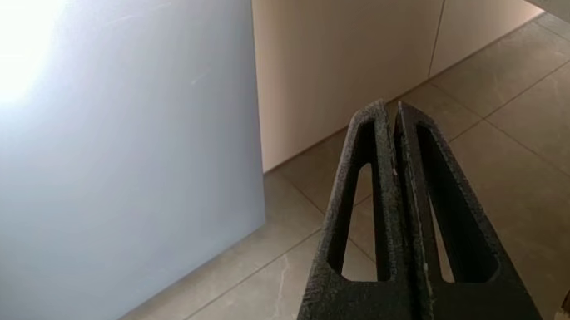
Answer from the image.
Find the depth of the bottom fridge panel at 37,151.
Around 802 mm.

Find the depth of the surface at 517,119.
Around 1548 mm.

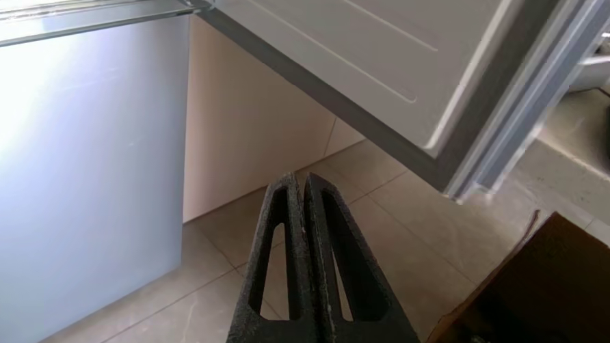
Find the depth of the open cardboard box at 570,323.
Around 1229 mm.

Find the depth of the surface at 216,320.
Around 1158 mm.

